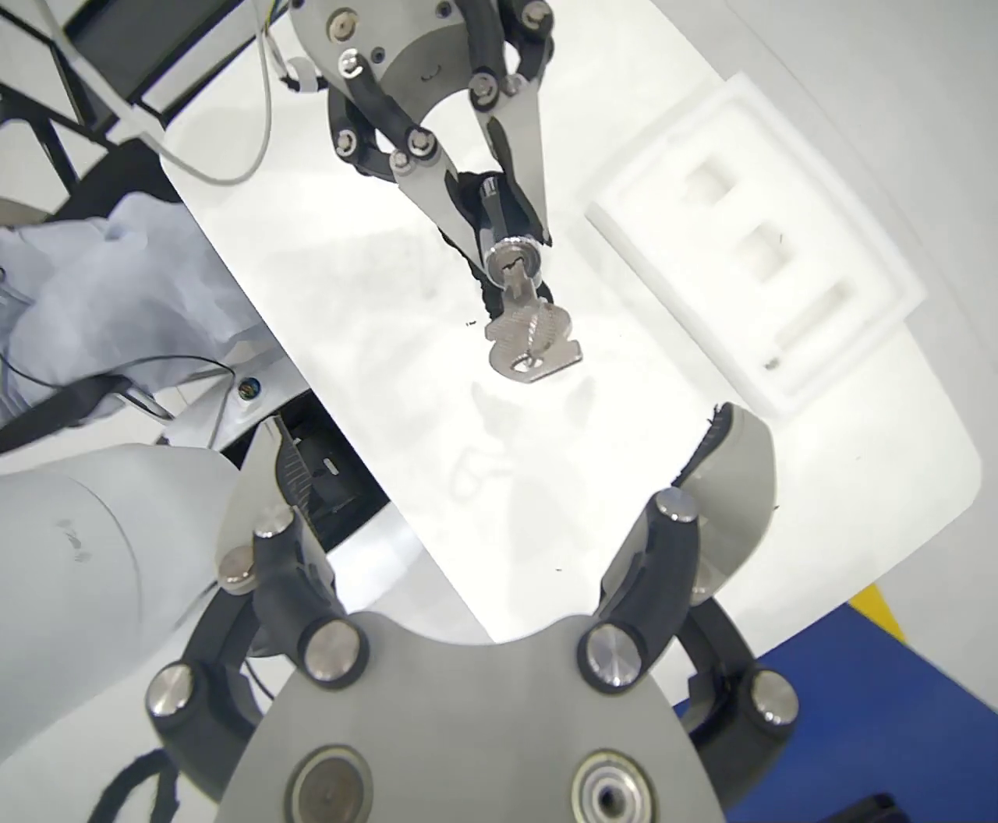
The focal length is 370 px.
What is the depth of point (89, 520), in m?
0.29
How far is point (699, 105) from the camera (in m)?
0.36
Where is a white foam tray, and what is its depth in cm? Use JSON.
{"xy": [755, 287], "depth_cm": 37.5}
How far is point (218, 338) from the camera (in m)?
0.54
